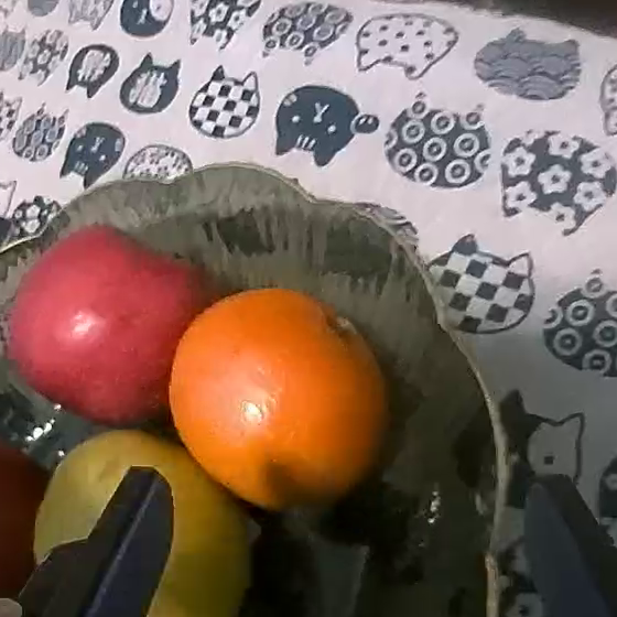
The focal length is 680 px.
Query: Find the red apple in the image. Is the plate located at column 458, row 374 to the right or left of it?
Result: right
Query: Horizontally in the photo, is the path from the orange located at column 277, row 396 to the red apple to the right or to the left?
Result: left
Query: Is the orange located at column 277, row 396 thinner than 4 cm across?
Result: No.
